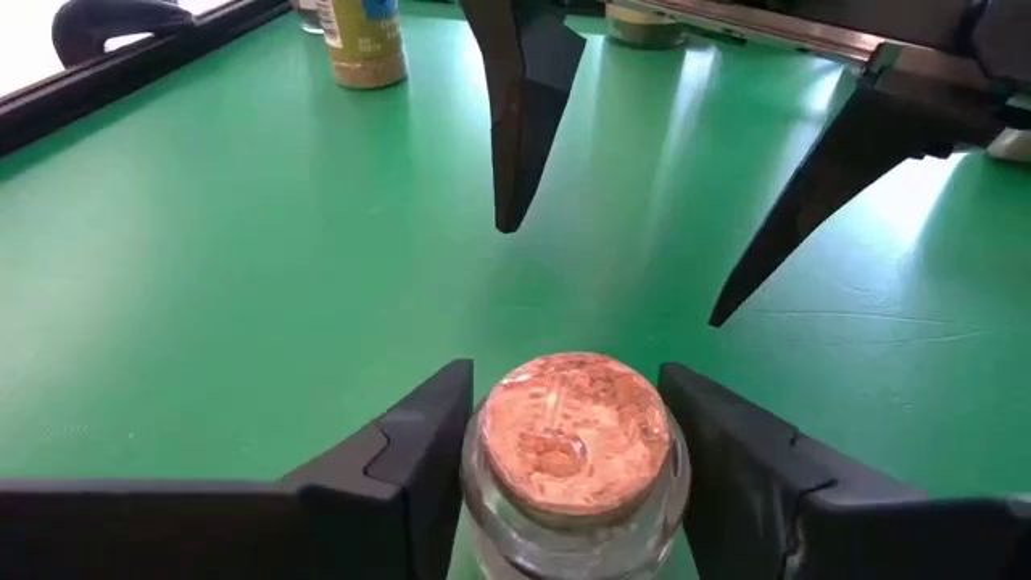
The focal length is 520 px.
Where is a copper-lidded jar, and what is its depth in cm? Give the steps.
Pixel: (574, 450)
Edges: (461, 466), (688, 466)
Span in pixels = 688 - 461 = 227 px
Actual span ~ 3.6 cm
Depth = focal length * actual span / span in pixels = 520 * 3.6 / 227 = 8.2 cm
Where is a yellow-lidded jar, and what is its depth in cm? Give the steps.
Pixel: (380, 63)
Edges: (327, 47), (400, 37)
Span in pixels = sqrt((400 - 327)**2 + (47 - 37)**2) = 74 px
Actual span ~ 4.2 cm
Depth = focal length * actual span / span in pixels = 520 * 4.2 / 74 = 29.5 cm
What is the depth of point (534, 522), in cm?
7.6
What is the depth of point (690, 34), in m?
0.36
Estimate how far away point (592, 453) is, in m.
0.08
